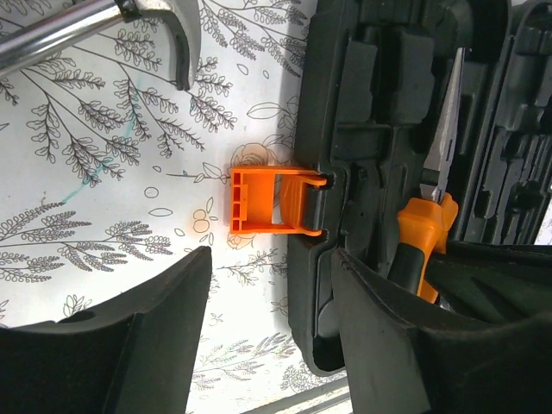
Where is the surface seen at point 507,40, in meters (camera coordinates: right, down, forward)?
(0.150, -0.112, 0.217)

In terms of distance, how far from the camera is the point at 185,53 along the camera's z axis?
5.33 inches

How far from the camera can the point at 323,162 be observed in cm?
16.6

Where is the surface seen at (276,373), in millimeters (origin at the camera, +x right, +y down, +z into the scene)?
(-1, 121, 249)

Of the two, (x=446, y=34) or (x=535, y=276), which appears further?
(x=446, y=34)

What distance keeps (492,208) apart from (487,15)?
15.3 cm

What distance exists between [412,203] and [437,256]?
0.140ft

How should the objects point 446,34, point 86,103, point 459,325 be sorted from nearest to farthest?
point 459,325 < point 86,103 < point 446,34

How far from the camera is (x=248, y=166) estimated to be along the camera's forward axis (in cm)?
17.6

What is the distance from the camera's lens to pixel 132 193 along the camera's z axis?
0.155 metres

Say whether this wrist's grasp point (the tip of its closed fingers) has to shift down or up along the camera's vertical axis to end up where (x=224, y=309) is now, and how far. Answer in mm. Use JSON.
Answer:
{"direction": "down", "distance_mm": 41}

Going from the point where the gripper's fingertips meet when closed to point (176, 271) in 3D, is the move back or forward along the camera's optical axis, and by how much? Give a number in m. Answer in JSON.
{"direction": "back", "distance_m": 0.038}

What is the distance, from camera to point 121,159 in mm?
148

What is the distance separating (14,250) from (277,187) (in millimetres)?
126

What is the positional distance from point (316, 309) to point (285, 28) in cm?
15.3

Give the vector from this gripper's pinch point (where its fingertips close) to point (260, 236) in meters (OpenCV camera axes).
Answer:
(-0.007, -0.003, 0.052)

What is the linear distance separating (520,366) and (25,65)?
154 mm

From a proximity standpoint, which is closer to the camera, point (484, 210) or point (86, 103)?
point (86, 103)

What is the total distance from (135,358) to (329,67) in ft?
0.472

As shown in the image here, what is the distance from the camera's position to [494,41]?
21.9cm

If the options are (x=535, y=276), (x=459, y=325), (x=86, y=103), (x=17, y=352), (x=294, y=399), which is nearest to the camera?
(x=17, y=352)

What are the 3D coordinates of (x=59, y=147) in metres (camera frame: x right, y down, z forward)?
(-0.089, -0.026, 0.134)

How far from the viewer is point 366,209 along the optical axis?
0.209 meters

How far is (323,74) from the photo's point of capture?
16.2 cm

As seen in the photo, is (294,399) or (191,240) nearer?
(191,240)

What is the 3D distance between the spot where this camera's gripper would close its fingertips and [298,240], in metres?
0.045

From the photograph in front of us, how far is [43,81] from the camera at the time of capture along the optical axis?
4.93 inches
